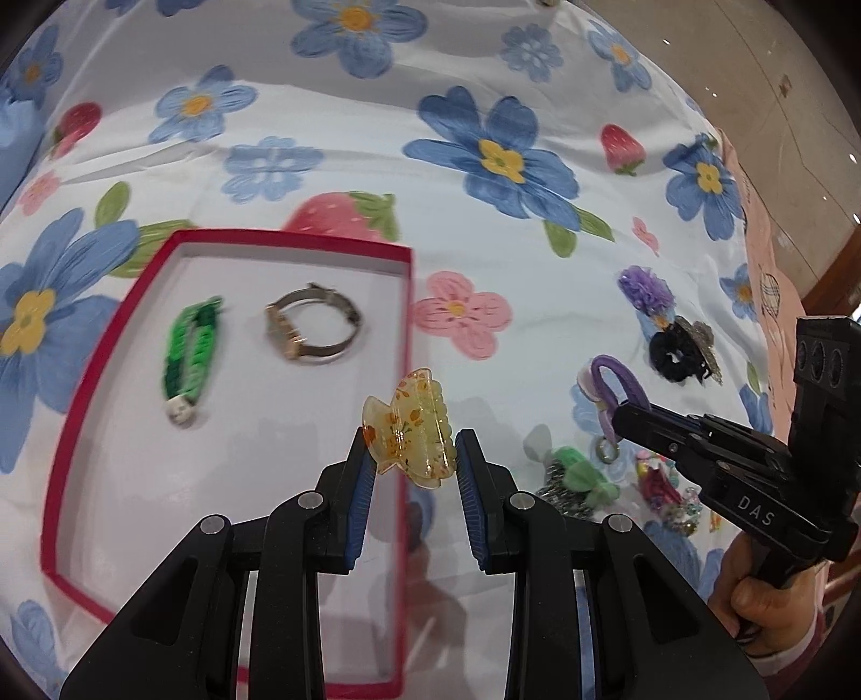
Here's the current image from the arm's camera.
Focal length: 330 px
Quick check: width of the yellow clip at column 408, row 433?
Close to 30 mm.
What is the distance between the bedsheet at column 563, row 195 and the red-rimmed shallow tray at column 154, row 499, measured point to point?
Somewhere around 574 mm.
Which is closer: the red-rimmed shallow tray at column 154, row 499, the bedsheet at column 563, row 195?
That would be the red-rimmed shallow tray.
